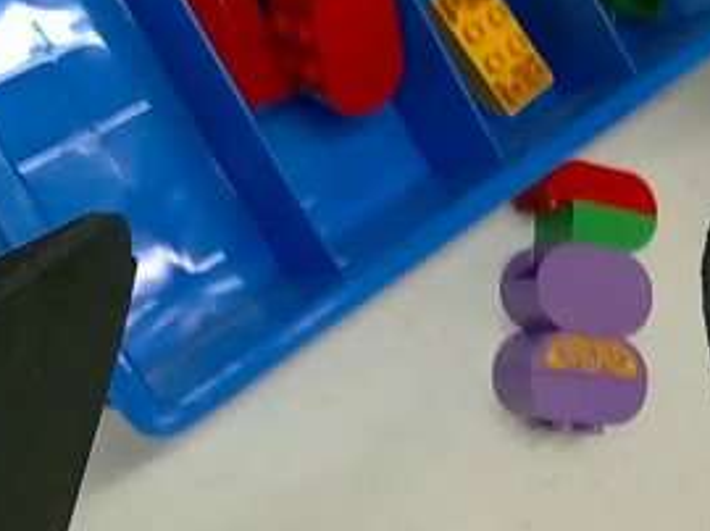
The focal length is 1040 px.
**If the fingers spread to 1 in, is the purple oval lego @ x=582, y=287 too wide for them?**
Yes

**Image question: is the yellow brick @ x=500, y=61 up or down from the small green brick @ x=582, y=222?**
up

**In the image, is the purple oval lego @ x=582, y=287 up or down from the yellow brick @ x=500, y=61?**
down

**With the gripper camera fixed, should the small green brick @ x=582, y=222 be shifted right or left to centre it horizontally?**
left

